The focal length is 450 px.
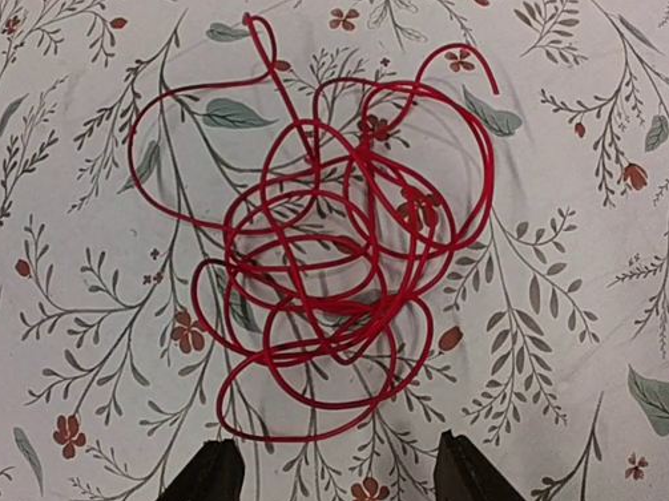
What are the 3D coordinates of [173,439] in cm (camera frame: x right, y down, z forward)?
(-6.0, 7.1, 15.3)

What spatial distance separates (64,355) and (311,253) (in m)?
0.113

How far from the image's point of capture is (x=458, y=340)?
5.93 inches

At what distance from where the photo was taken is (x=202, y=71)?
184 mm

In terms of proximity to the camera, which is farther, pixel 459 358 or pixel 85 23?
pixel 85 23

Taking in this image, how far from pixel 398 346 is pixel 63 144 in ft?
0.574

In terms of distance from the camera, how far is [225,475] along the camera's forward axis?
0.302 feet

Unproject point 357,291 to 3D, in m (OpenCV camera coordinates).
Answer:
(0.007, 0.014, 0.149)

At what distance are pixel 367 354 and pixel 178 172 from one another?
0.103 metres

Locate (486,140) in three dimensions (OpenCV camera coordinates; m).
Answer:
(0.058, -0.042, 0.163)

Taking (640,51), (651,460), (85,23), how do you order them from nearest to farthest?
(651,460) < (640,51) < (85,23)

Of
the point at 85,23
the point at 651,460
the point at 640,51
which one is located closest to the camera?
the point at 651,460

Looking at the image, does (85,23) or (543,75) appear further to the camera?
(85,23)

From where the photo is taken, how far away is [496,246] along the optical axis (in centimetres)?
15.6

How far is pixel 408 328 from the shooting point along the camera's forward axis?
0.504 feet

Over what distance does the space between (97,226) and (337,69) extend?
12.0 centimetres

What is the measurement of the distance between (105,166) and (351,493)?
0.542 ft

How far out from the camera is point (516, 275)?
153mm

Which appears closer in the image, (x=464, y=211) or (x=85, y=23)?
(x=464, y=211)

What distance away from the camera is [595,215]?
0.506 ft

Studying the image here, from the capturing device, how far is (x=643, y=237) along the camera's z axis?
0.150 meters

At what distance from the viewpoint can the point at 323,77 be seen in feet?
0.581

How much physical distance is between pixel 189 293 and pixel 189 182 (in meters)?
0.044
